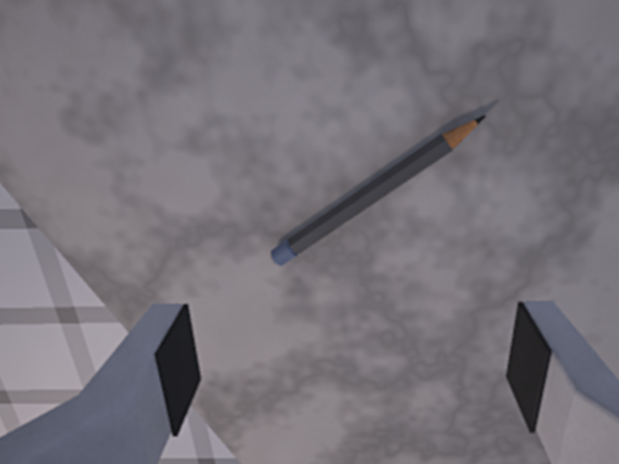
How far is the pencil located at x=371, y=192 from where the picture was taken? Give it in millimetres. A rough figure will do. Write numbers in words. One hundred fifty-four millimetres
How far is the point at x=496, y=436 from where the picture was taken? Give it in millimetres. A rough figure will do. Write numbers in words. Two hundred eight millimetres
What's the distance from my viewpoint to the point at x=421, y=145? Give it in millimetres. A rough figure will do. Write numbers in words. One hundred fifty-one millimetres
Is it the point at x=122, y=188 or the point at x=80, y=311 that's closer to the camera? The point at x=122, y=188
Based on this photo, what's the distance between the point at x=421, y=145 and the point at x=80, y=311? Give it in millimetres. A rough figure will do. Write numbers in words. One hundred sixty millimetres
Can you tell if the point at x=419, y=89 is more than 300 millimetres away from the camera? No
